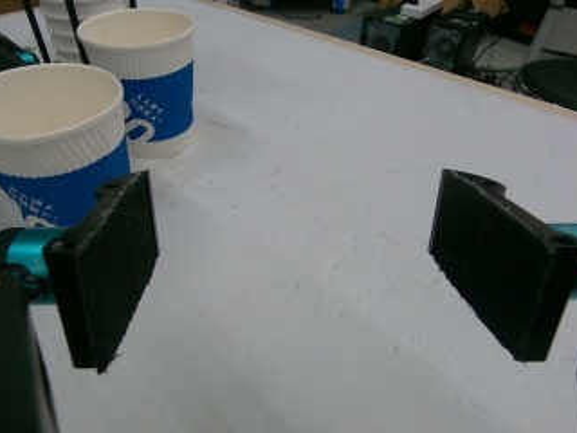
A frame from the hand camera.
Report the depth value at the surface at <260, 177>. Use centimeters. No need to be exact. ~29 centimeters.
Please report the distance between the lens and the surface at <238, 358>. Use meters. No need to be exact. ~0.19 meters.
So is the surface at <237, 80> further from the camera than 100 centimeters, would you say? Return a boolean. False
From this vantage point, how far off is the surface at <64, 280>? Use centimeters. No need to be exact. ~7 centimeters.
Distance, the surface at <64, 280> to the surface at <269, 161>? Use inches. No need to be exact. ~10 inches.
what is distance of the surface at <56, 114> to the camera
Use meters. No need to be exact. ~0.22 meters.
